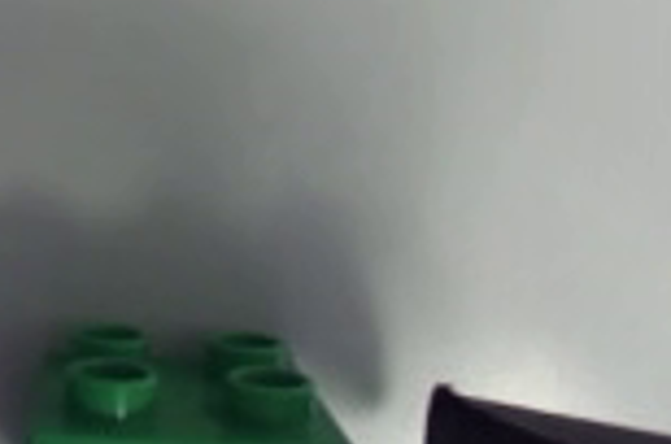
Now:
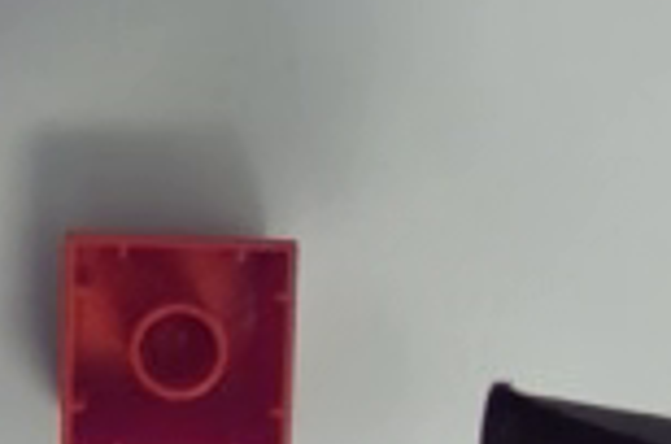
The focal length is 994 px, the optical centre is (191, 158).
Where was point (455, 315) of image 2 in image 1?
out of view
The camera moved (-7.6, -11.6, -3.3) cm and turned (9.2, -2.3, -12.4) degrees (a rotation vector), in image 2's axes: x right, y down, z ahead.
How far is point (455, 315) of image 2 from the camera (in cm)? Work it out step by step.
Match in image 1: out of view, so can't triangulate
Depth by eye ≈ 15.8 cm
